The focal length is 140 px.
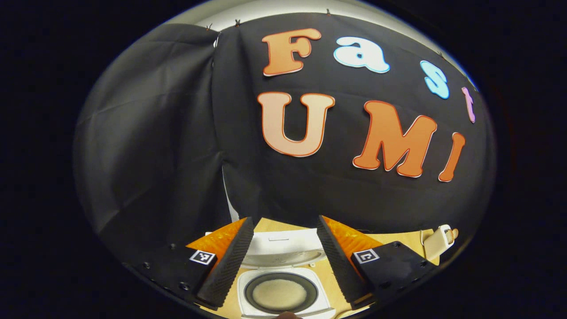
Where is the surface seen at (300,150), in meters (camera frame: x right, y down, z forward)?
(0.071, -0.054, 0.596)

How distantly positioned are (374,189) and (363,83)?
47.3 cm

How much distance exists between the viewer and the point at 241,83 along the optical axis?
0.61 metres

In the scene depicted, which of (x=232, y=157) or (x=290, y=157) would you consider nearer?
(x=290, y=157)

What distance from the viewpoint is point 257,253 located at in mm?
154

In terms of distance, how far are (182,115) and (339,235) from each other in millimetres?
731

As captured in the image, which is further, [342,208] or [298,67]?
[342,208]

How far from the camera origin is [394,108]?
348 mm

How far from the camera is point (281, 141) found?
0.62m

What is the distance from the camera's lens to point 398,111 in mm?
344

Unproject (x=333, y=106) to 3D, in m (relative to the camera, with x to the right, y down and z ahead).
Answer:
(0.183, -0.230, 0.461)

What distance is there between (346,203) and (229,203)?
857 mm

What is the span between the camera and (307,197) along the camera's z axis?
2.125 ft

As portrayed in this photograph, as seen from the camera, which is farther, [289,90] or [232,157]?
[232,157]

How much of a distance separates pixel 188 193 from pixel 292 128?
0.65 metres

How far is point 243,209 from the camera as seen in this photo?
0.98 m

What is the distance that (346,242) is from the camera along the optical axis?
8.5cm
